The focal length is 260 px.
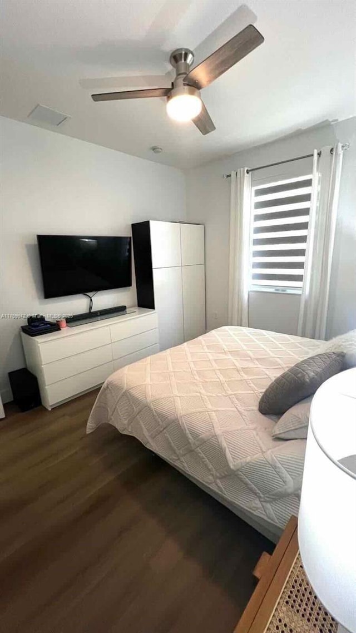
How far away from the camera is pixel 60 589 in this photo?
1.14m

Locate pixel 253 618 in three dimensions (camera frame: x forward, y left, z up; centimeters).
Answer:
(67, -20, -78)

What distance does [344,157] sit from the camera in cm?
264

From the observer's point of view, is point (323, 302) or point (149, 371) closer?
point (149, 371)

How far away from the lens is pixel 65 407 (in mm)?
2523

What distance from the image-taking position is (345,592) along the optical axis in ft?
1.23

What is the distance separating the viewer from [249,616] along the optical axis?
67cm

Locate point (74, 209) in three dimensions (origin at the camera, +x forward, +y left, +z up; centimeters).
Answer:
(287, 116, 119)

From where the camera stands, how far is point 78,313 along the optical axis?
120 inches

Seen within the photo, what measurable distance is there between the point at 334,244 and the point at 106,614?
3370 mm

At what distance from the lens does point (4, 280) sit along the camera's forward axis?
245cm

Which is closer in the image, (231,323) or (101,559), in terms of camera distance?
(101,559)

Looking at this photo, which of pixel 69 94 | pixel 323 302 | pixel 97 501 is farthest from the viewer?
pixel 323 302

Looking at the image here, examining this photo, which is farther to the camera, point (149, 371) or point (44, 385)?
point (44, 385)

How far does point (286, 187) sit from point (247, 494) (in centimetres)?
323

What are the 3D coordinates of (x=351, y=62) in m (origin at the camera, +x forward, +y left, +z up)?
(1.78, -1.20, 1.76)

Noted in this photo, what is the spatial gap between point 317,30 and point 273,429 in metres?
2.26

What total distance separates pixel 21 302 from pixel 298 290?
3147 mm

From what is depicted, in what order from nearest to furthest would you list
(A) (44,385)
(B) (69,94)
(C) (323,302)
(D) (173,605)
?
(D) (173,605) → (B) (69,94) → (A) (44,385) → (C) (323,302)

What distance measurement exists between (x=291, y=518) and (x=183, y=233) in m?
3.34

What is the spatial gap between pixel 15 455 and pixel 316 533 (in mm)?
2199

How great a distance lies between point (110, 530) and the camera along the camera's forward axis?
1371 mm

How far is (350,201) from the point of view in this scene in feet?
8.82
